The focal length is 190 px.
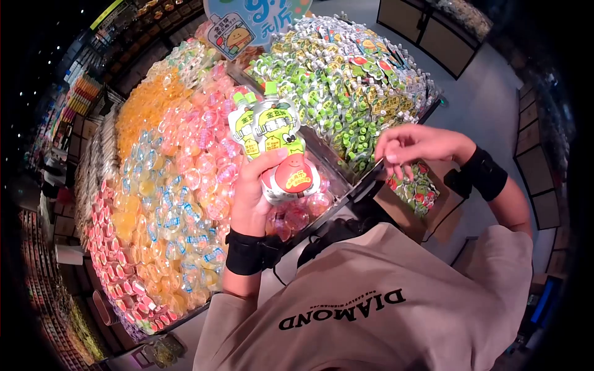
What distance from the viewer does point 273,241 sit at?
318 millimetres

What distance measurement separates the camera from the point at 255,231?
31.4cm

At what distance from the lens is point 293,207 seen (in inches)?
23.95

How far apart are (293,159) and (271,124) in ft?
0.18

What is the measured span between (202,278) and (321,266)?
1.331ft

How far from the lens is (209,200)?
546 millimetres

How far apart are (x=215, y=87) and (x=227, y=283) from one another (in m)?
0.68

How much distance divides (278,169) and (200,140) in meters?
0.47

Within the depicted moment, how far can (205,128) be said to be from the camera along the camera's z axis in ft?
1.95

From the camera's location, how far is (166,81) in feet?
2.55

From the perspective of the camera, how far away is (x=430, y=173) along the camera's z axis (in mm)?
784

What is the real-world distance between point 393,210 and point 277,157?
25.43 inches

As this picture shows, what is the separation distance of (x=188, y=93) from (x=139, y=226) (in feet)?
2.12

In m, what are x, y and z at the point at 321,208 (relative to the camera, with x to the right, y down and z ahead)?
(0.097, 0.072, 0.610)

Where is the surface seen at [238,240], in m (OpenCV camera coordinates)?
(-0.090, 0.094, 0.313)

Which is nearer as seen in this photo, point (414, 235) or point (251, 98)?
point (251, 98)

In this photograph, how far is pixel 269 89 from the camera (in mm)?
231

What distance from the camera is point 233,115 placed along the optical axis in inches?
9.99

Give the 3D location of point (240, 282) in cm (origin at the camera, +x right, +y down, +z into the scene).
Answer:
(-10.2, 19.5, 34.0)
